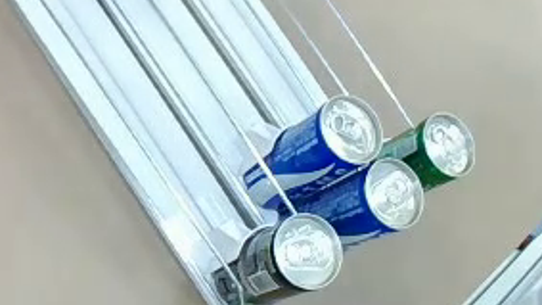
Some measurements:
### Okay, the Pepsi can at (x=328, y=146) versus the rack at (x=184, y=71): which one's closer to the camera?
Pepsi can

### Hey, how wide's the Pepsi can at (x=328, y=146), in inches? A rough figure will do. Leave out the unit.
2

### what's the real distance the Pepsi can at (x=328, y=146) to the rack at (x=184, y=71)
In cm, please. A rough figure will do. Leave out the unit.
18

